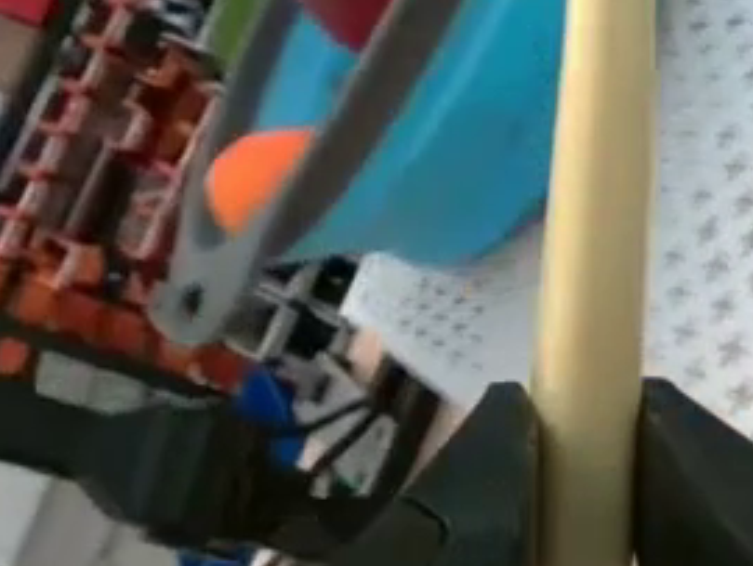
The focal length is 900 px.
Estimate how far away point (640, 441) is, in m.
0.094
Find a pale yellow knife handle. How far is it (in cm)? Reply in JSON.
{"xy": [603, 171], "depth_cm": 10.2}
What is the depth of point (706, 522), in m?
0.074
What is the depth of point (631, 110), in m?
0.104
